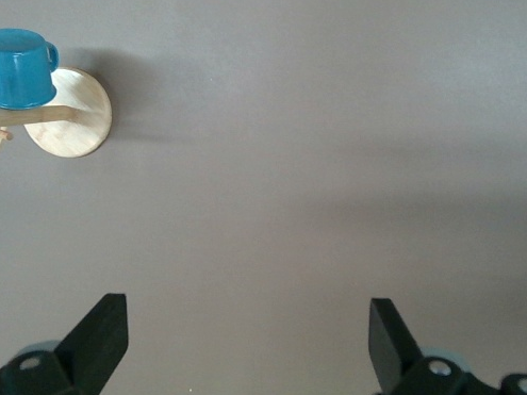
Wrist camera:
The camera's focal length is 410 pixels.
### In the image from the wrist camera, what shift lines the gripper up on the cup at x=19, y=60 (centimetres)?
26.3 to the left / 15.0 up

### Is the cup at x=19, y=60 beyond where the jaws end up after a 13 cm advance along their pointing direction? Answer yes or no.
yes

